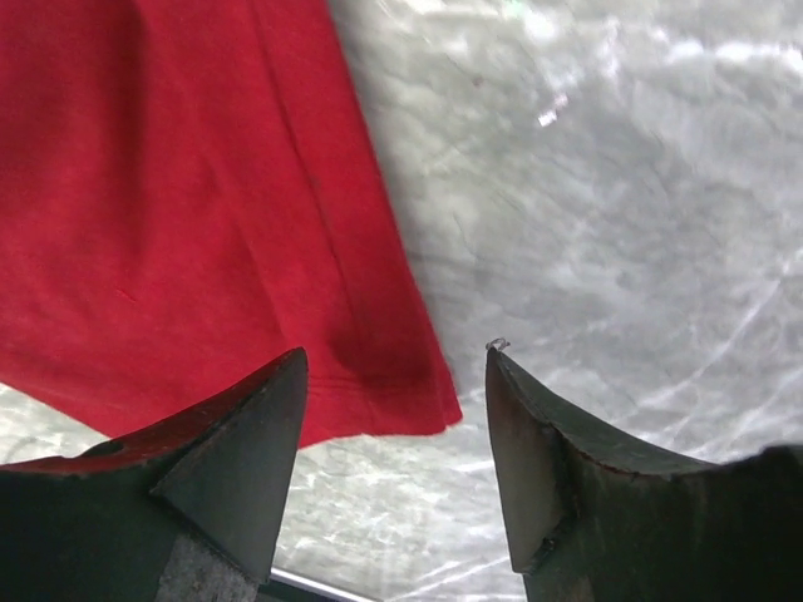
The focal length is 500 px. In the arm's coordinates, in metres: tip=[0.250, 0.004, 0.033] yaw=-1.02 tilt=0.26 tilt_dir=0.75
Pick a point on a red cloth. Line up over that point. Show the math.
Red cloth: at (198, 228)
Where the gripper would land: (396, 334)
Offset right in the picture ≈ -0.059 m
Offset up in the picture ≈ 0.034 m
Picture right, in the arm's axes = (cos(yaw), sin(yaw)) = (cos(-1.02), sin(-1.02)) = (0.523, -0.852)
Picture up, in the arm's axes = (-sin(yaw), cos(yaw)) = (0.852, 0.523)
Move = offset right × picture right + offset up × picture up = -0.059 × (0.523, -0.852) + 0.034 × (0.852, 0.523) = (-0.002, 0.068) m
New position = tip + move = (0.250, 0.004) + (-0.002, 0.068) = (0.248, 0.072) m
Length of the move = √((-0.002)² + 0.068²) = 0.068 m
Lined up before the move (within 0.02 m)? 0.068 ≥ 0.02, so no
